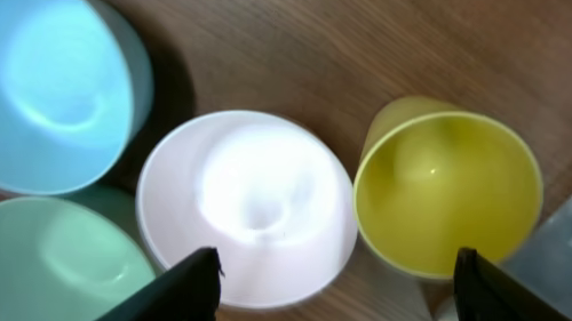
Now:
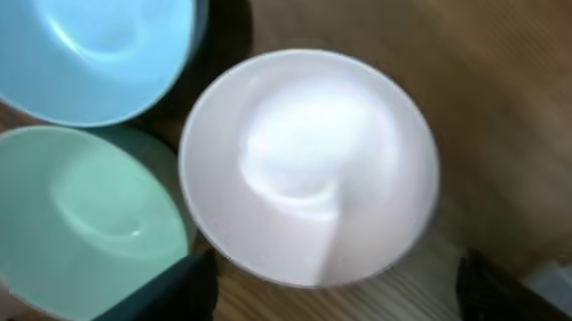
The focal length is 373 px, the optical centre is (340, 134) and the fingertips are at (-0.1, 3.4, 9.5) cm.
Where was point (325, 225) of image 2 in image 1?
[285, 249]
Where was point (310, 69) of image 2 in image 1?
[241, 121]
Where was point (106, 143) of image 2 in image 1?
[78, 205]
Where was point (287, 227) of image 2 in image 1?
[253, 257]
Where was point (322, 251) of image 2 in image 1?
[287, 273]
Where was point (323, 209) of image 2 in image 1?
[280, 235]
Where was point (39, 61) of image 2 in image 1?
[15, 140]
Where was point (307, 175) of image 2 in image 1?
[260, 208]
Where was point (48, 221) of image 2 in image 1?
[42, 277]
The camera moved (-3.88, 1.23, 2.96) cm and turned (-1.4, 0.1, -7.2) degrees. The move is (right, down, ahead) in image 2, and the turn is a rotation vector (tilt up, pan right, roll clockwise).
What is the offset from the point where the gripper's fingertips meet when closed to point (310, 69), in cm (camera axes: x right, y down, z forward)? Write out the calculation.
In image 1: (241, 121)
Lens distortion: small
With the camera's turn undone = (241, 121) rotated by (1.4, -0.1, 7.2) degrees = (243, 100)
Parallax in x = 243 - 310 = -67 px
Pixels from centre = 243 - 340 = -97 px
Depth = (focal length * move right - pixels from centre * move ahead) / parallax = (373 * (-3.88) - (-97) * 2.96) / (-67) = (-1447.24 - (-287.12)) / (-67) = -1160.12 / (-67) = 17.3 cm
Right of the camera = (x - centre x) * depth / focal length = (310 - 340) * 17.3 / 373 = -1.4 cm
Down from the camera = (y - centre y) * depth / focal length = (69 - 134) * 17.3 / 373 = -3.0 cm
From the fingertips = (right, down, depth) - fingertips = (-1.4, -3.0, 17.3) - (-0.1, 3.4, 9.5) = (-1.3, -6.4, 7.8) cm
Is that point where the fingertips would close? no
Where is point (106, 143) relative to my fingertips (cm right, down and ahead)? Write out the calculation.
In image 1: (78, 205)
Lens distortion: small
With the camera's turn undone = (78, 205) rotated by (1.4, -0.1, 7.2) degrees = (72, 162)
Parallax in x = 72 - 106 = -34 px
Pixels from centre = 72 - 340 = -268 px
Depth = (focal length * move right - pixels from centre * move ahead) / parallax = (373 * (-3.88) - (-268) * 2.96) / (-34) = (-1447.24 - (-793.28)) / (-34) = -653.96 / (-34) = 19.2 cm
Right of the camera = (x - centre x) * depth / focal length = (106 - 340) * 19.2 / 373 = -12.0 cm
Down from the camera = (y - centre y) * depth / focal length = (143 - 134) * 19.2 / 373 = 0.5 cm
From the fingertips = (right, down, depth) - fingertips = (-12.0, 0.5, 19.2) - (-0.1, 3.4, 9.5) = (-11.9, -2.9, 9.7) cm
Is that point where the fingertips would close? no
